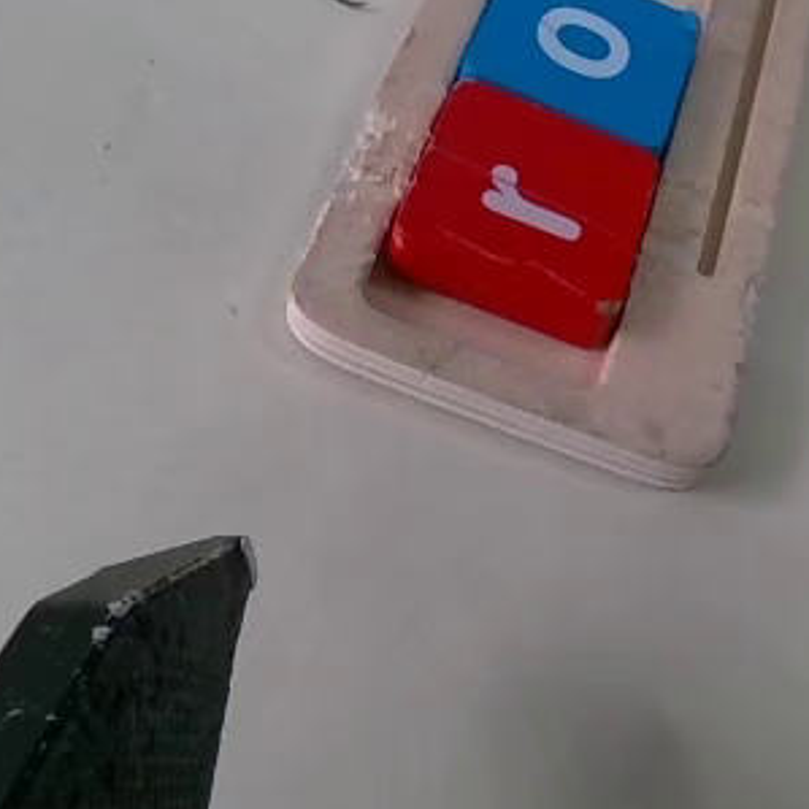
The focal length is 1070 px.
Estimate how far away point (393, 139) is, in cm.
15.1
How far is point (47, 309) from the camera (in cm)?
13.8
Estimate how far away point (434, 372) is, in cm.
13.9
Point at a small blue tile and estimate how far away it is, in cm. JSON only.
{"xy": [566, 39], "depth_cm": 16.6}
